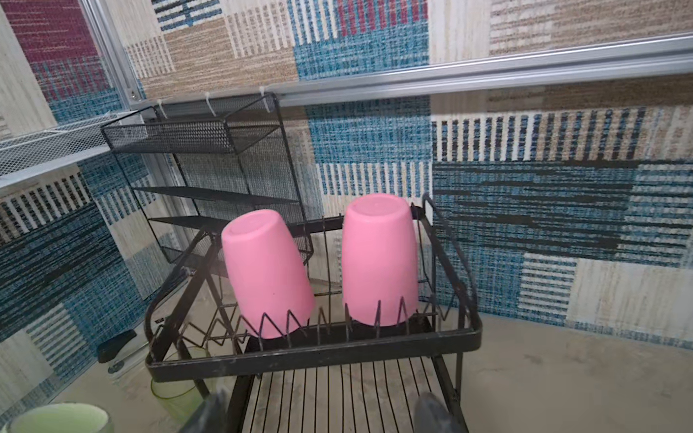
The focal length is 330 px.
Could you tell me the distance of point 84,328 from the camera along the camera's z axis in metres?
0.66

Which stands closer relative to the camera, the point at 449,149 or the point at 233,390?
the point at 233,390

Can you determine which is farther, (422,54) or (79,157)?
(79,157)

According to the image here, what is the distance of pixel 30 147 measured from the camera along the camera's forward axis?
52.7 centimetres

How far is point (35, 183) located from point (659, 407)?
1.01m

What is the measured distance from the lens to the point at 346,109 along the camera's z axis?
0.56 meters

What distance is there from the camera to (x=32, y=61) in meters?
0.56

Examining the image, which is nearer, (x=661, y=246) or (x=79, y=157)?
(x=661, y=246)

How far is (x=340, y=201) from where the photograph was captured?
2.142 feet

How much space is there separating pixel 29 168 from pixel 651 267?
97.4 cm

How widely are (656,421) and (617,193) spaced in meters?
0.26

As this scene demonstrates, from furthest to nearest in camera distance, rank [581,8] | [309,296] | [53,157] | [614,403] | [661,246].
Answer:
[53,157]
[661,246]
[614,403]
[581,8]
[309,296]

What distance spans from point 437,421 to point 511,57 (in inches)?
15.83

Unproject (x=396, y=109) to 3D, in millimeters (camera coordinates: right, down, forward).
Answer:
(76, -154, 532)

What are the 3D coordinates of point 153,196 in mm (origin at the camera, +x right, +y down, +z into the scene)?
(-480, -46, 786)

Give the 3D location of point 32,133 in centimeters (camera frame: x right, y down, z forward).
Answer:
(-54.7, -13.5, 53.8)

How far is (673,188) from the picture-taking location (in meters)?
0.45

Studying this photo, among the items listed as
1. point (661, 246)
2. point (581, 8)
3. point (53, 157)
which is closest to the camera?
point (581, 8)

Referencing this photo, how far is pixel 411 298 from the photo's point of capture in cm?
32.9

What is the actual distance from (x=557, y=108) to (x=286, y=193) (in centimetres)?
47.1

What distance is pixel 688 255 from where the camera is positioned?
47.5cm

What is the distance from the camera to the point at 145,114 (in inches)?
26.51

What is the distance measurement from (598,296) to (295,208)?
52.5 cm
